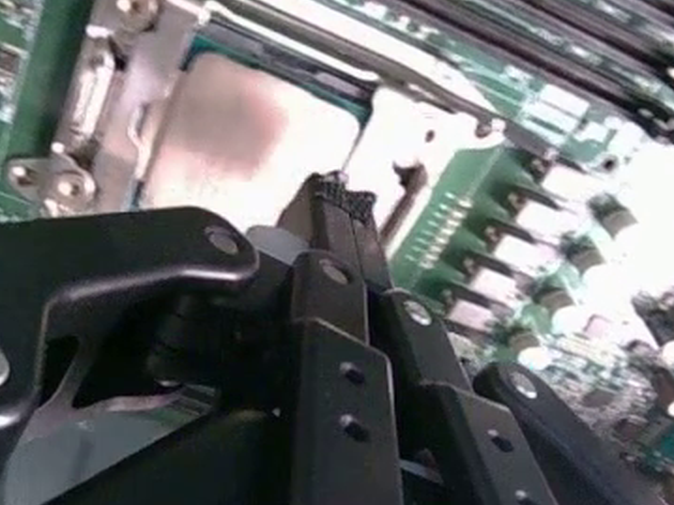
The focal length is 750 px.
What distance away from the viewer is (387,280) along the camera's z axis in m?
0.137

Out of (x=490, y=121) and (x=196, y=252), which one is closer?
(x=196, y=252)

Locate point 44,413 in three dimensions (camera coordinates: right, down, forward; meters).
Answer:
(-0.037, 0.020, 0.090)

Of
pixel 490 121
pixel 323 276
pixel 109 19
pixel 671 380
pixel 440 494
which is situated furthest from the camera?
pixel 671 380

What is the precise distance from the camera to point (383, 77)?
0.164 metres

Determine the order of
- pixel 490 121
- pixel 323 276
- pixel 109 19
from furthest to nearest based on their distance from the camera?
pixel 490 121, pixel 109 19, pixel 323 276

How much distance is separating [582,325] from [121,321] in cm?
14.1

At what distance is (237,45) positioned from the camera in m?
0.157

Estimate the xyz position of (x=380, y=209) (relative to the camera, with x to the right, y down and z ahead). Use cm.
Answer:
(1.0, -1.0, 17.8)

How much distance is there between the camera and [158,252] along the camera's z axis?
0.332ft

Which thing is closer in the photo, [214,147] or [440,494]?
[440,494]

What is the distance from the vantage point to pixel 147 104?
16.0cm

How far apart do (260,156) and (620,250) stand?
0.091m

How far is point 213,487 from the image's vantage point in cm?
7.4

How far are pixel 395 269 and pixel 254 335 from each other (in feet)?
0.285

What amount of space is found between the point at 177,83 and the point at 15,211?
0.187 feet

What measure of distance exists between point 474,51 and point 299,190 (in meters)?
0.048

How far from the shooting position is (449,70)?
0.536 ft

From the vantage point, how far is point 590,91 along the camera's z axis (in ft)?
0.546

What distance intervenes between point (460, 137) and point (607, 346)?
7.8 centimetres

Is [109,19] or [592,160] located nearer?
[109,19]

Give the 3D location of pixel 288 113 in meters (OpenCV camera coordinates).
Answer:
(-0.011, -0.030, 0.161)

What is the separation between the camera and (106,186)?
0.170m
